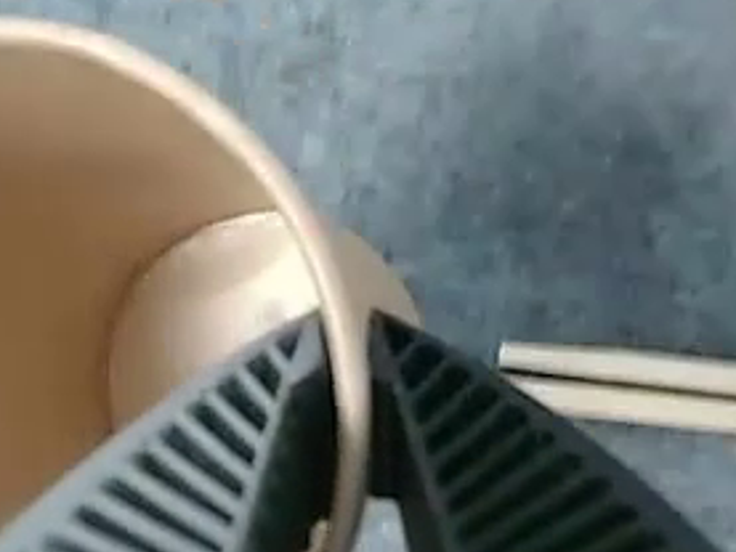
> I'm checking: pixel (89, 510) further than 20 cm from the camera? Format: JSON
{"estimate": false}
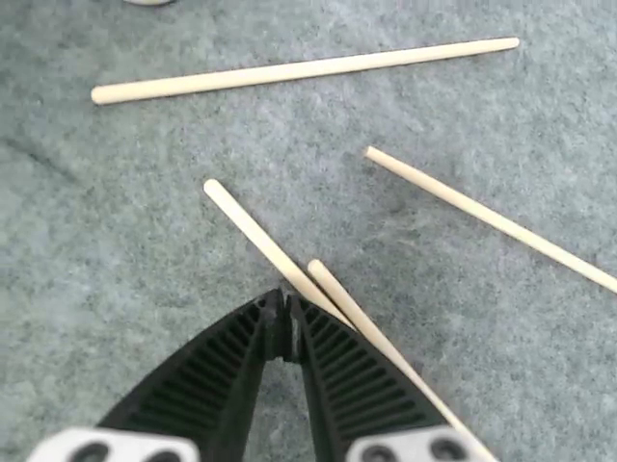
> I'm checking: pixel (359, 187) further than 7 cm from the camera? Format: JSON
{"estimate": true}
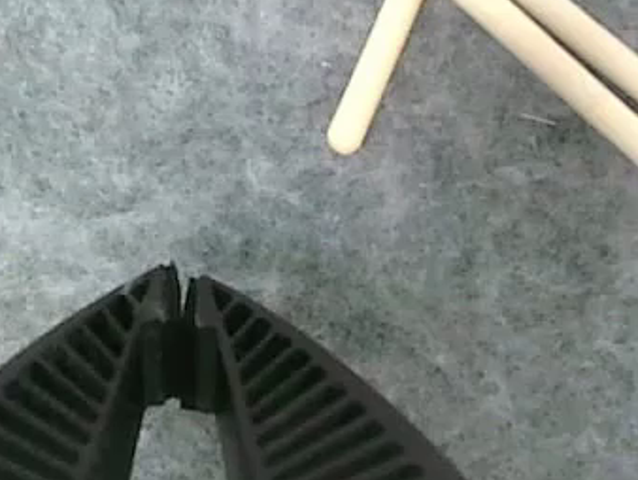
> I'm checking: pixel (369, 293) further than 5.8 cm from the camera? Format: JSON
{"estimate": true}
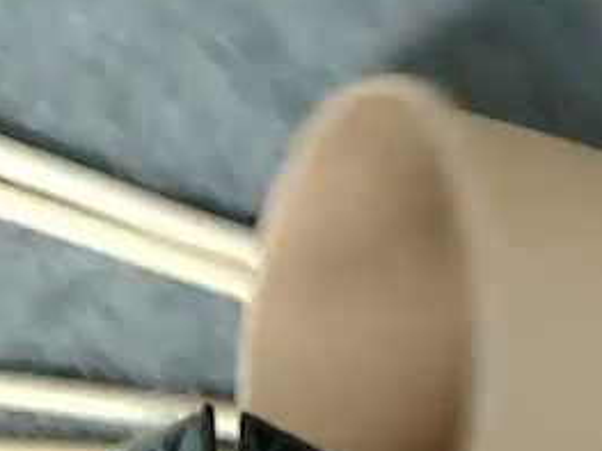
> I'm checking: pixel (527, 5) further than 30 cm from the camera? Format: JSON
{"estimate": false}
